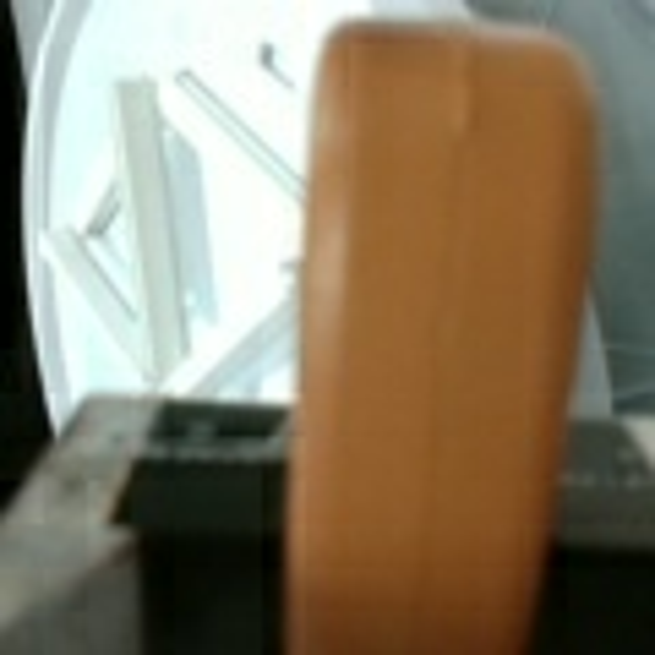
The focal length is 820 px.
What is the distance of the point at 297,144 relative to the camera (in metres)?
0.195

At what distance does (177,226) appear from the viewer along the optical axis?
0.786 feet

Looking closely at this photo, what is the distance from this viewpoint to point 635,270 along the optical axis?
19.2 cm

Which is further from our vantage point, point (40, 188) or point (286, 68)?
point (40, 188)

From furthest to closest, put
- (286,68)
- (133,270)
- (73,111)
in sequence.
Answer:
(73,111)
(133,270)
(286,68)

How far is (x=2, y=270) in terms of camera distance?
402 millimetres

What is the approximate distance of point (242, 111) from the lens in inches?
8.26

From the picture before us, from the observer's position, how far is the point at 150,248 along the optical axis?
0.779 ft

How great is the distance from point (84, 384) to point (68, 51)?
12.4 cm

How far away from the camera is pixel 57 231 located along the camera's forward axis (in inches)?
11.47

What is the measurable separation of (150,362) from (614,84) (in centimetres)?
14.5

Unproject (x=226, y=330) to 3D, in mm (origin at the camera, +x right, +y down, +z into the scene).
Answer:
(-32, -6, 207)

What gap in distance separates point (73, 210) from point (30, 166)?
0.047 meters

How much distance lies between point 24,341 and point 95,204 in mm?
134

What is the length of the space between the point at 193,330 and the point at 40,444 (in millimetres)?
154

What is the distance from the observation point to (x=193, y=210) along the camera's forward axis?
9.21 inches

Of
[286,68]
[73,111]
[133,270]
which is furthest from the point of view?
[73,111]

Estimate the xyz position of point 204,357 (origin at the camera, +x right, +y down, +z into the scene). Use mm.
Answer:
(-39, 1, 217)

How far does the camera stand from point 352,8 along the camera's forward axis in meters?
0.156

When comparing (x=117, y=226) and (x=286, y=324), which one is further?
(x=117, y=226)

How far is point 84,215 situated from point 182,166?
67mm

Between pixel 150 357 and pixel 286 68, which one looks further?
pixel 150 357

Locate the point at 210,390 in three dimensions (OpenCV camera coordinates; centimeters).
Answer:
(-4.0, 1.0, 23.0)
